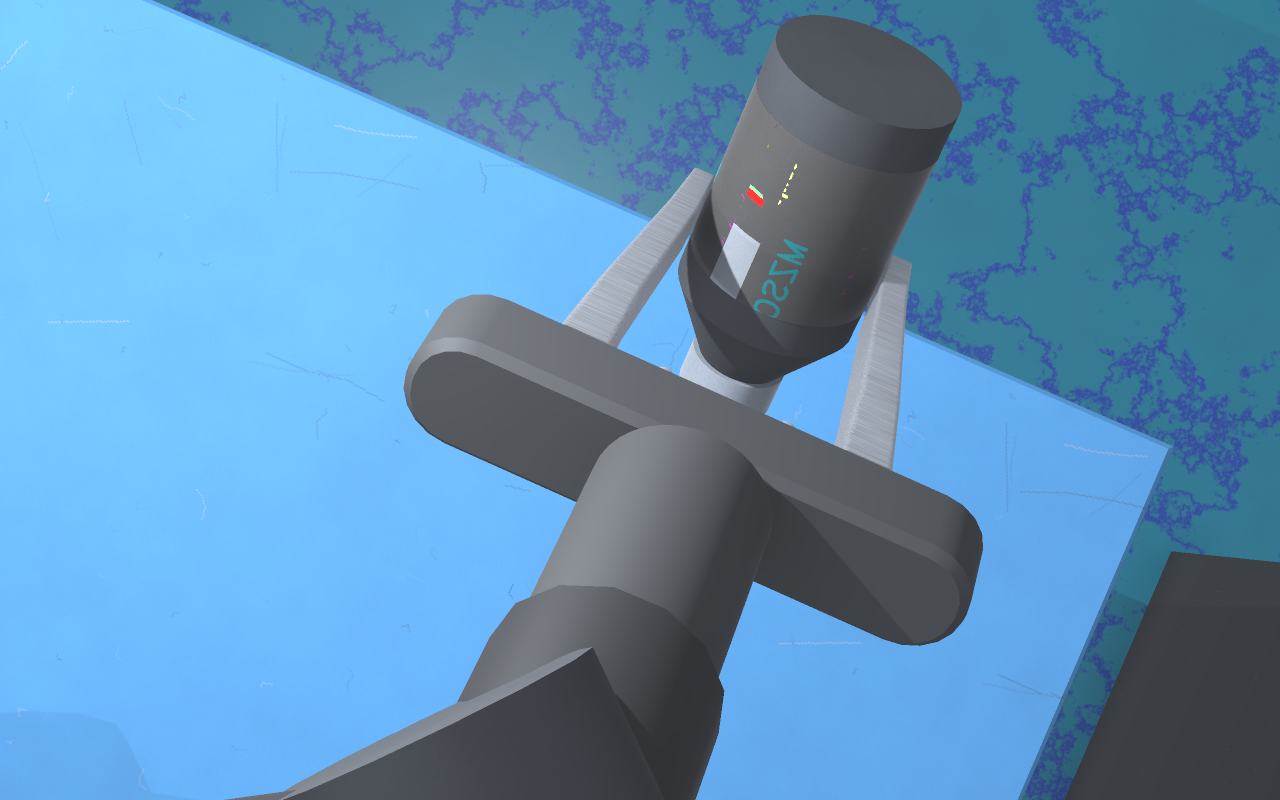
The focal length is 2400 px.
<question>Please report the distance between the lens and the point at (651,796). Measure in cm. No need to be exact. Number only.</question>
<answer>47</answer>
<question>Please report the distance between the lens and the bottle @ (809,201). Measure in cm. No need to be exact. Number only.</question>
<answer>67</answer>
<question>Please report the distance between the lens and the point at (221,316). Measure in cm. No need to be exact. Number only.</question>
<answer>99</answer>
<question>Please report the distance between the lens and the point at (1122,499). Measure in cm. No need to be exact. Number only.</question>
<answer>99</answer>
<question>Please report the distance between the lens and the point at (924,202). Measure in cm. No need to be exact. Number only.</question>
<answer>173</answer>
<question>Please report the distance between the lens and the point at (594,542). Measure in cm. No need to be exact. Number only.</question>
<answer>54</answer>
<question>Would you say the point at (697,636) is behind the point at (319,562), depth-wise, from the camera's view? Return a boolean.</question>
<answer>false</answer>
